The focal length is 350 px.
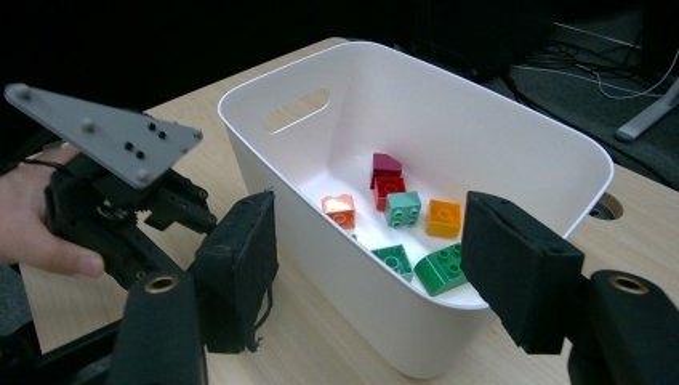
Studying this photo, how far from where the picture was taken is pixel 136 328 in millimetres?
55

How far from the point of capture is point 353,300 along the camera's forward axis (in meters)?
0.248

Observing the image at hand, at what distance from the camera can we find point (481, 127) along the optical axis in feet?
0.993

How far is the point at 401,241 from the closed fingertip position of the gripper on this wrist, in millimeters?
254

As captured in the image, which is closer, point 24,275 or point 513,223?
point 513,223

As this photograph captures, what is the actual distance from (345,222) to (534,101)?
5.469ft

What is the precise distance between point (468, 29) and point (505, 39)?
17.5 cm

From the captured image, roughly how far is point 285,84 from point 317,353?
241mm

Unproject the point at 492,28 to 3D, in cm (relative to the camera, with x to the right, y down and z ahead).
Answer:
(70.9, -75.6, 159.6)

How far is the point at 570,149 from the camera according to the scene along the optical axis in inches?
9.90

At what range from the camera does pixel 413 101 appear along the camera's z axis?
1.138ft

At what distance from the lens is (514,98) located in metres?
1.674

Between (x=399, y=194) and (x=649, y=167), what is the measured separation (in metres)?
1.513

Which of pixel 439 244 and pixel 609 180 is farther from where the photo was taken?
pixel 439 244

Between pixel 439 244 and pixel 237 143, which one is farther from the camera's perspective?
pixel 439 244

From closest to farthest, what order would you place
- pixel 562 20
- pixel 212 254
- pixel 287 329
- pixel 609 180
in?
pixel 212 254 → pixel 609 180 → pixel 287 329 → pixel 562 20

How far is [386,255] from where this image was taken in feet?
1.081

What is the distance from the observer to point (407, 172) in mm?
400

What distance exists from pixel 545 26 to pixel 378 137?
2054 millimetres

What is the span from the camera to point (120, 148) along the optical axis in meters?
0.187

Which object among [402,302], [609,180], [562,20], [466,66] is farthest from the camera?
[562,20]

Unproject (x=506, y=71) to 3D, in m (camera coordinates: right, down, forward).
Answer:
(0.888, -0.637, 1.829)

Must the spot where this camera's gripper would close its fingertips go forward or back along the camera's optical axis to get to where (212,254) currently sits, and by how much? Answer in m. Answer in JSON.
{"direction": "back", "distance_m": 0.045}

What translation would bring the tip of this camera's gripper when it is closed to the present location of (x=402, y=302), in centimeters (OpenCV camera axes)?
(2.5, 5.1, 7.0)

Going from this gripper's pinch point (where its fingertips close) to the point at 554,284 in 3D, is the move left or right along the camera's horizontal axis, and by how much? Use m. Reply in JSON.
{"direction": "right", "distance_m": 0.035}

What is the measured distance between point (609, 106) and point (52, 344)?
2085mm

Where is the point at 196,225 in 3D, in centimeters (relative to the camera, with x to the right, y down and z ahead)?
(-11.2, 2.6, 27.4)
